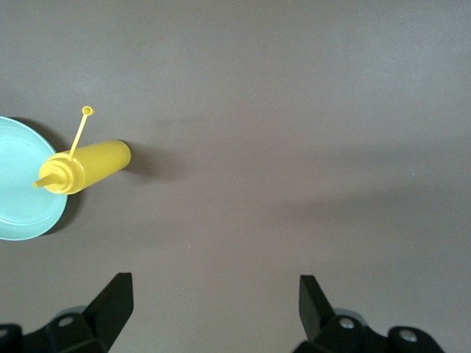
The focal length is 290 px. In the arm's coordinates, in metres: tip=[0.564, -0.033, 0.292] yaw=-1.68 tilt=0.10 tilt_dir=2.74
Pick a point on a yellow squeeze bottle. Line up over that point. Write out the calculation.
Yellow squeeze bottle: pixel (74, 169)
Where the gripper would land: (233, 177)
Error right in the image ≈ -0.168 m
Error up in the image ≈ 0.039 m
Image right, in the arm's axes = (cos(yaw), sin(yaw)) = (cos(-1.68), sin(-1.68)) = (-0.109, -0.994)
Image up, in the arm's axes = (-sin(yaw), cos(yaw)) = (0.994, -0.109)
Move = error right * image right + error up * image up = -0.168 * (-0.109, -0.994) + 0.039 * (0.994, -0.109) = (0.057, 0.163) m
Target = tip + move = (0.564, -0.033) + (0.057, 0.163) = (0.621, 0.130) m
Length of the move = sqrt(0.057^2 + 0.163^2) = 0.173 m
Lined up to begin with (within 0.02 m)? 0.173 >= 0.02, so no
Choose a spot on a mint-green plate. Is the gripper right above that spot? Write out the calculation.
Mint-green plate: pixel (30, 209)
Where the gripper would land: (233, 177)
Error right in the image ≈ -0.336 m
Error up in the image ≈ -0.053 m
Image right, in the arm's axes = (cos(yaw), sin(yaw)) = (cos(-1.68), sin(-1.68)) = (-0.109, -0.994)
Image up, in the arm's axes = (-sin(yaw), cos(yaw)) = (0.994, -0.109)
Move = error right * image right + error up * image up = -0.336 * (-0.109, -0.994) + (-0.053) * (0.994, -0.109) = (-0.016, 0.340) m
Target = tip + move = (0.564, -0.033) + (-0.016, 0.340) = (0.548, 0.307) m
Length of the move = sqrt((-0.016)^2 + 0.340^2) = 0.340 m
Lined up (within 0.02 m)? 0.340 >= 0.02, so no
